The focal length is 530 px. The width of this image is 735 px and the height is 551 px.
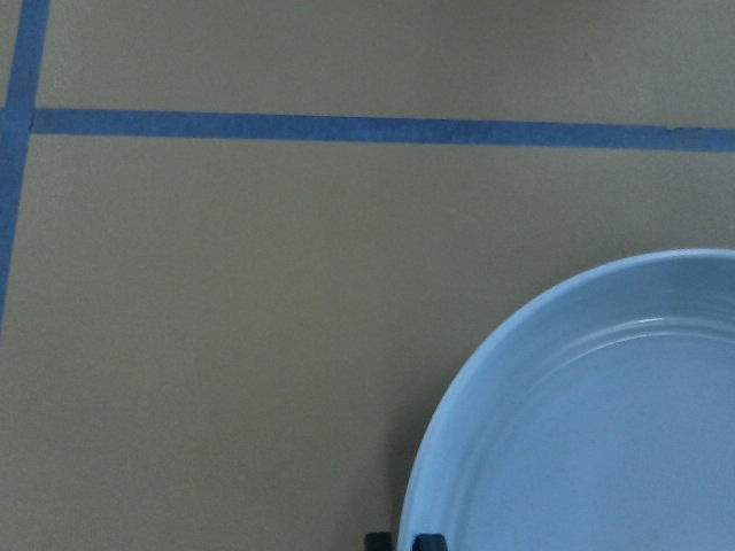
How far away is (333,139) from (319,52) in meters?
0.04

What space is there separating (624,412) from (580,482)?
1.04 inches

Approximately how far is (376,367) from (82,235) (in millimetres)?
106

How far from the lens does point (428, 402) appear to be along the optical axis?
17.3 cm

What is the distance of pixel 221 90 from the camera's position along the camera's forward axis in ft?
0.62

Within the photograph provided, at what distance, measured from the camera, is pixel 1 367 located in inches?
6.56

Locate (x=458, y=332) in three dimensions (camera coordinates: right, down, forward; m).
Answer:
(0.030, 0.018, 0.178)

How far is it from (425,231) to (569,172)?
0.06 m

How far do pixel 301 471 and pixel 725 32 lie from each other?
0.23 metres

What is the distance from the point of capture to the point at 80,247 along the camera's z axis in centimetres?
17.6

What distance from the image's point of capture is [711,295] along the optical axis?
0.17 metres

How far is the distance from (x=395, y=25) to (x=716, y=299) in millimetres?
147

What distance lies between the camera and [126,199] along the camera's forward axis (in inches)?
7.09

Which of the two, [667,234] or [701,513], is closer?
[701,513]

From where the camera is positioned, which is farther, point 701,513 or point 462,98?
point 462,98

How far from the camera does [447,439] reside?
0.16 meters

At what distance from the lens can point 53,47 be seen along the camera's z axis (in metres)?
0.19

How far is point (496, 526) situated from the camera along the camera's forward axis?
0.16 meters

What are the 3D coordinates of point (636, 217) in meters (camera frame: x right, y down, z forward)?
(0.096, -0.022, 0.190)

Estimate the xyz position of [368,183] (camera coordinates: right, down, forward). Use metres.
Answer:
(0.000, -0.033, 0.187)
